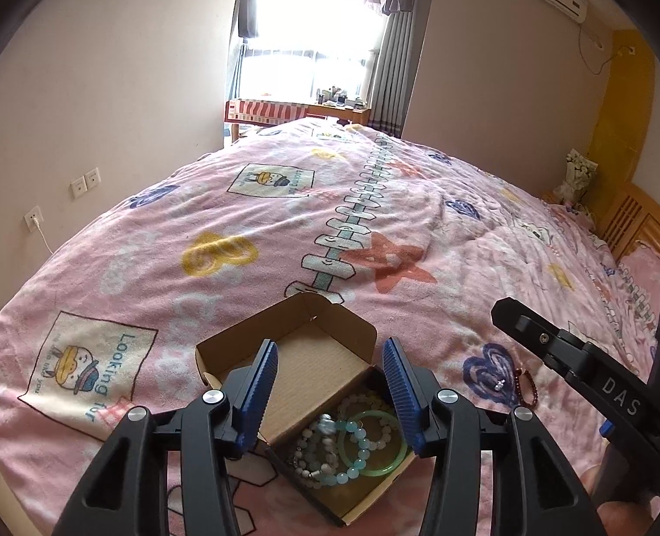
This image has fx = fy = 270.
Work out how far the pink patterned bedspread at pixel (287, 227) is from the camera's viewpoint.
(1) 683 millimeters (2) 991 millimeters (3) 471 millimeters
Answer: (3)
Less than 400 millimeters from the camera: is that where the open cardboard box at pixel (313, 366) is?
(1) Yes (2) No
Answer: (1)
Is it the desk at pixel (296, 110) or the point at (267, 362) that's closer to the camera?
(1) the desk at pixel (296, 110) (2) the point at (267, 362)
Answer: (2)
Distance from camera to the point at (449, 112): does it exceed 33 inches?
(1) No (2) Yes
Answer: (2)
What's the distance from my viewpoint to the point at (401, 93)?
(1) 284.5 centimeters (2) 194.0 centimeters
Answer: (2)
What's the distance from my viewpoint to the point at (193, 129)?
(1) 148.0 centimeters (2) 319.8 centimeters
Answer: (1)
